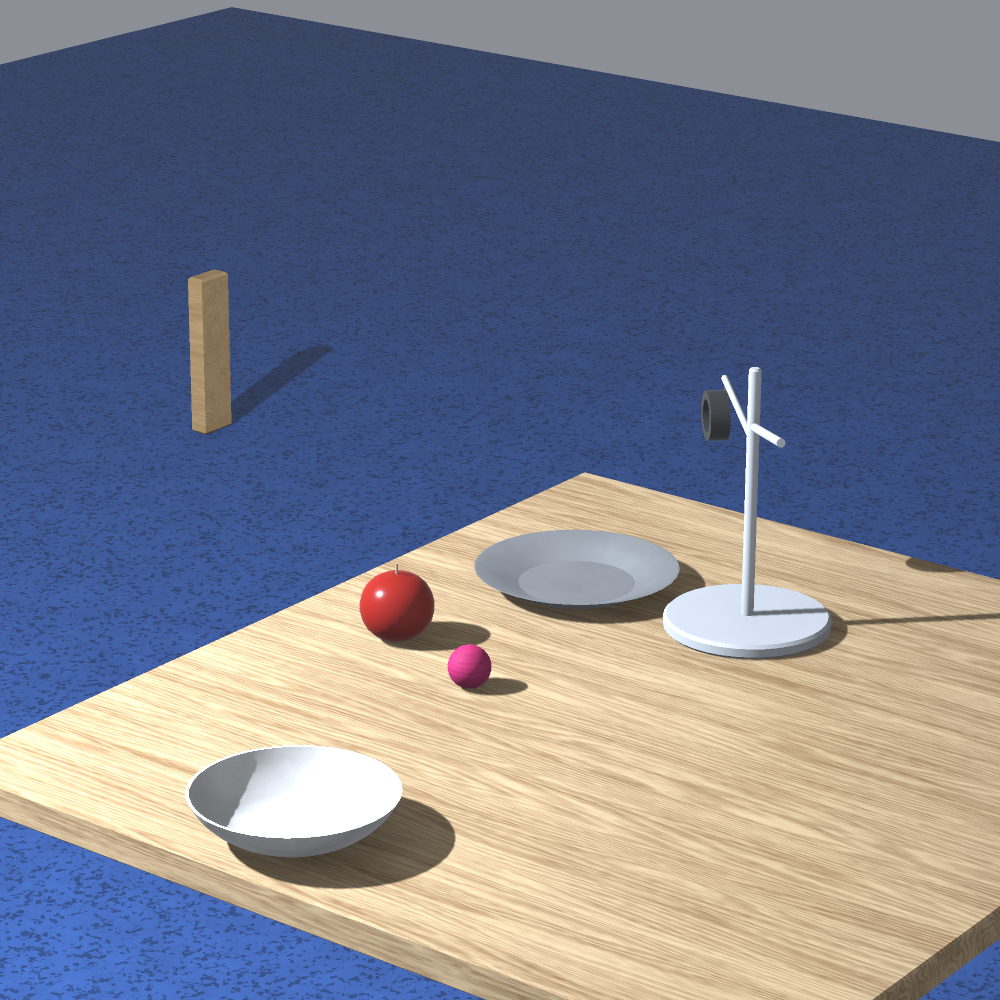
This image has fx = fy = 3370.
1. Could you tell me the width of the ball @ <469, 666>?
Edge to edge, the ball @ <469, 666> spans 0.04m.
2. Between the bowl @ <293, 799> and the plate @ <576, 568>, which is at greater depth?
Measured from the camera, the farther of the bowl @ <293, 799> and the plate @ <576, 568> is the plate.
